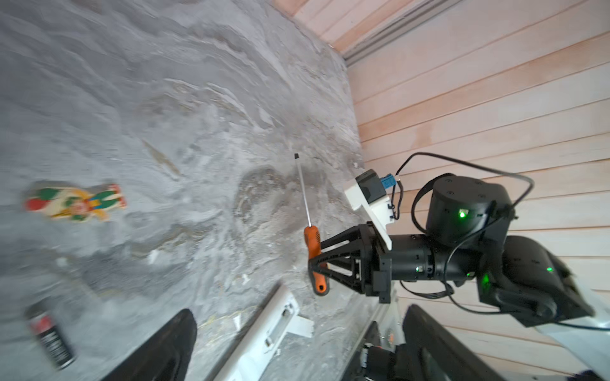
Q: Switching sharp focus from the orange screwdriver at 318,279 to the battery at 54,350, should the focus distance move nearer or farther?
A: nearer
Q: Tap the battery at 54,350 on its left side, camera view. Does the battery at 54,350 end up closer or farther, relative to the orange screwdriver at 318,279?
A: closer
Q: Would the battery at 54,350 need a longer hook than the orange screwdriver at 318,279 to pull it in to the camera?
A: no
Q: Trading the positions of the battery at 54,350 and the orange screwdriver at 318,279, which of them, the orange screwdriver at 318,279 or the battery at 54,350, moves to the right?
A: the battery
